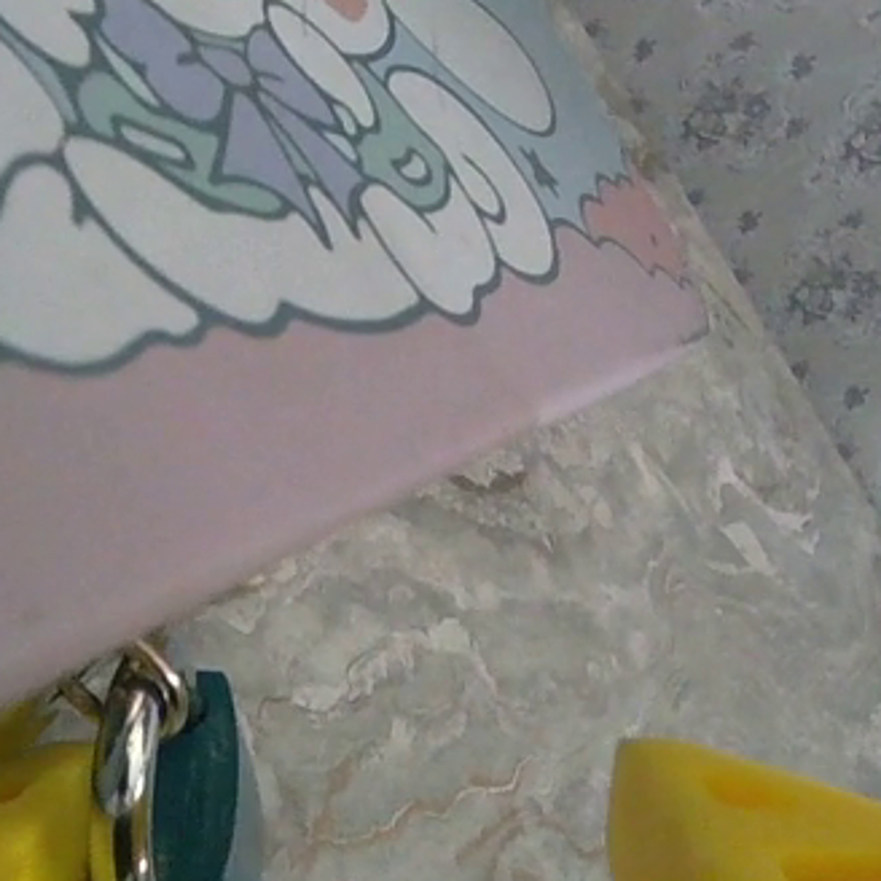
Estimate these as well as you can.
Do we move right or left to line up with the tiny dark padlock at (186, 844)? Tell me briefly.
My answer: left.
